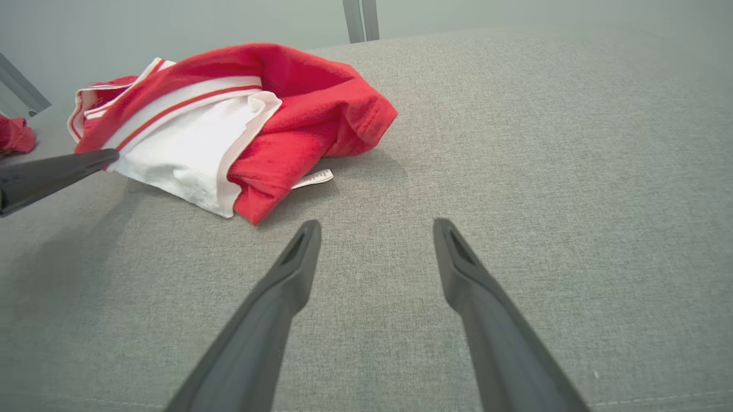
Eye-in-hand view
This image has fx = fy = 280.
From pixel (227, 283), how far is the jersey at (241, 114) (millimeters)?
131 mm
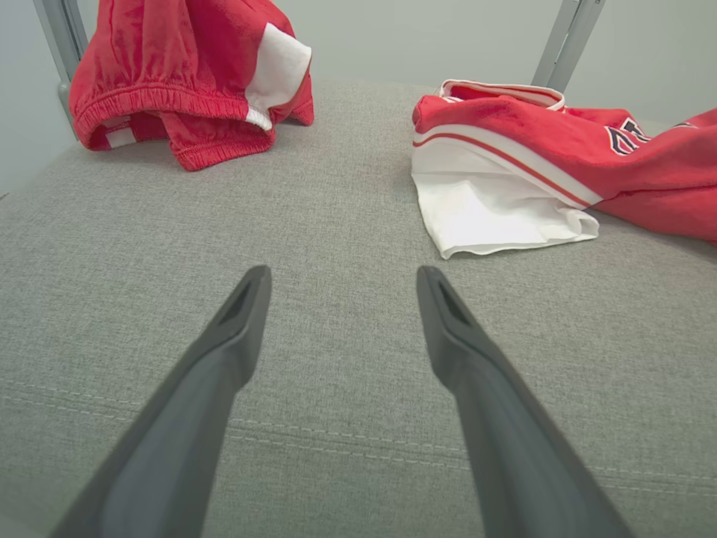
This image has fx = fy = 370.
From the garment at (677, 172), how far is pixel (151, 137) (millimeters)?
398 mm
